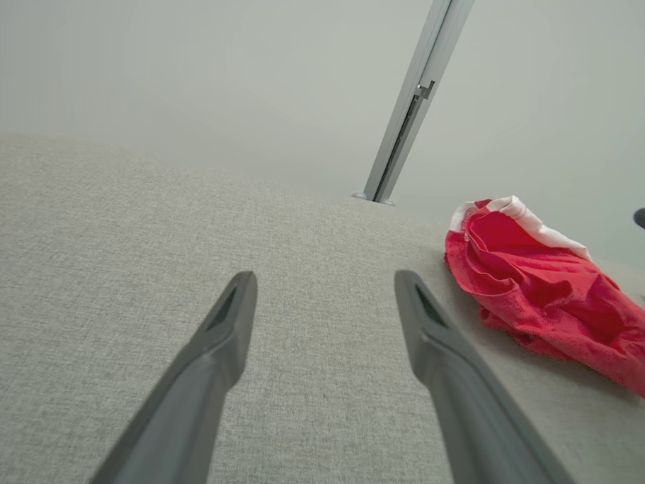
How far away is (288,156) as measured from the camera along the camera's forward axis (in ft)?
2.537

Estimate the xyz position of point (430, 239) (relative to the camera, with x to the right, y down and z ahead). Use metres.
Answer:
(0.124, -0.002, 0.393)

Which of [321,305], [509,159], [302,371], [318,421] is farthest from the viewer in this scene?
[509,159]

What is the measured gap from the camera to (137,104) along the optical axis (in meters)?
0.707

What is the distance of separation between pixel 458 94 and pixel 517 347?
60.8 cm

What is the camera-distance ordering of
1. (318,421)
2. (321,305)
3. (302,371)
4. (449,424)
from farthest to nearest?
(321,305) → (302,371) → (318,421) → (449,424)

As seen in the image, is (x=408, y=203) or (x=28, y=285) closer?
(x=28, y=285)

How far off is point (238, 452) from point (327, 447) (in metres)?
0.044

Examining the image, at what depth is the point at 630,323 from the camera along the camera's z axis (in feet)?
0.787

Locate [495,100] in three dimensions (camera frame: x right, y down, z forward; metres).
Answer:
(0.364, -0.297, 0.724)

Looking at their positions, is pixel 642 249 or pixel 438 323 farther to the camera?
pixel 642 249

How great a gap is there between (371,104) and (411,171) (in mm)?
177

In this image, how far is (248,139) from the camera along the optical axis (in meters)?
0.750

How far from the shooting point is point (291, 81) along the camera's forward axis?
0.693 meters

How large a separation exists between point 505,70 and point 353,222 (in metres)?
0.557

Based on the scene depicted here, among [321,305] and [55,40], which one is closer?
[321,305]

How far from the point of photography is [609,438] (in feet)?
0.710

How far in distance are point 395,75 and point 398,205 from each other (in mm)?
288

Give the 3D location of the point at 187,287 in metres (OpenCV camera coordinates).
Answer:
(-0.090, 0.031, 0.235)

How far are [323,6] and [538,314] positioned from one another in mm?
631

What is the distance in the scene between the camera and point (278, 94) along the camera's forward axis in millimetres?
705

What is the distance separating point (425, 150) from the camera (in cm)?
77.6

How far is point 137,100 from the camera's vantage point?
0.703 m
